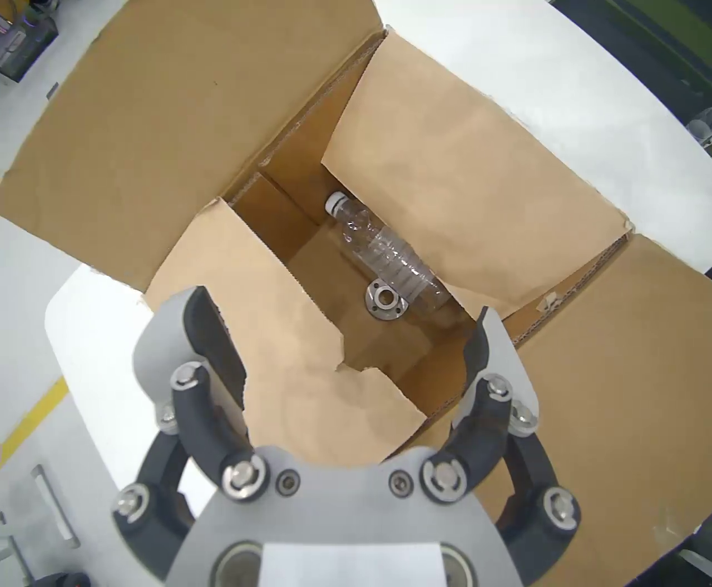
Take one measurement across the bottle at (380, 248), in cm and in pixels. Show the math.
Physical size ≈ 19.0 cm
Opposite edges: (327, 201), (442, 304)
Apparent size = √((442 − 327)² + (304 − 201)²) = 154 px
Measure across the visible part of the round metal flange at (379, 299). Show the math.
Physical size ≈ 5.5 cm
Opposite edges: (367, 288), (399, 317)
Apparent size = √((399 − 367)² + (317 − 288)²) = 43 px
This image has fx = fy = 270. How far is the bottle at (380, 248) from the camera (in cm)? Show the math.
Distance = focal length × physical size / apparent size = 270 × 19.0 / 154 = 33.3 cm
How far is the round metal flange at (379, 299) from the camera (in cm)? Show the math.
Distance = focal length × physical size / apparent size = 270 × 5.5 / 43 = 34.5 cm
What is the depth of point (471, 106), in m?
0.19
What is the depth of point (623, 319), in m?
0.16
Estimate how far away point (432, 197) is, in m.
0.22
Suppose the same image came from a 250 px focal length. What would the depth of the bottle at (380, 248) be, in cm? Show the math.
Distance = focal length × physical size / apparent size = 250 × 19.0 / 154 = 30.8 cm
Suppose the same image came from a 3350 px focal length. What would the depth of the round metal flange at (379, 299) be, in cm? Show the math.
Distance = focal length × physical size / apparent size = 3350 × 5.5 / 43 = 428.5 cm
